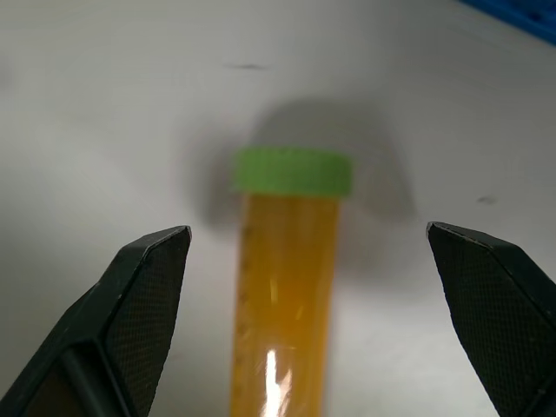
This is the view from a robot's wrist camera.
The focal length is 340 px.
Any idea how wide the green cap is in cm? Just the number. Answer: 1.3
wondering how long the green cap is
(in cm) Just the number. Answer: 3.6
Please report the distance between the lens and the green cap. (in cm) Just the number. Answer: 9.5
